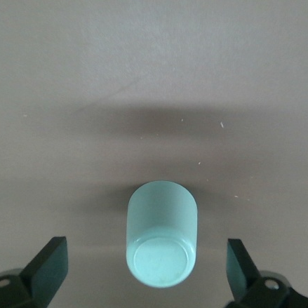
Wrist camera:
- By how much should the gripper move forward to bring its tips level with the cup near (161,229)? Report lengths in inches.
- About 1.9 in
